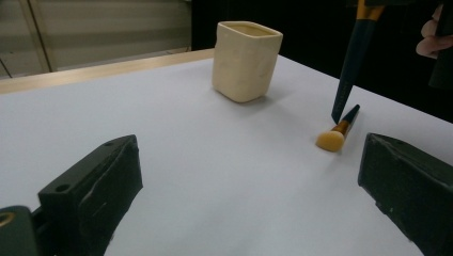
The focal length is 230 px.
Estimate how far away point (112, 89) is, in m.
0.358
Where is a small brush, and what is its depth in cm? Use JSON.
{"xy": [330, 140], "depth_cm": 30.6}
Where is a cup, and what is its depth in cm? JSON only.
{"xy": [249, 42], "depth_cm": 31.7}
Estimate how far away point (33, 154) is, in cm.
23.2
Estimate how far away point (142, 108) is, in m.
0.327
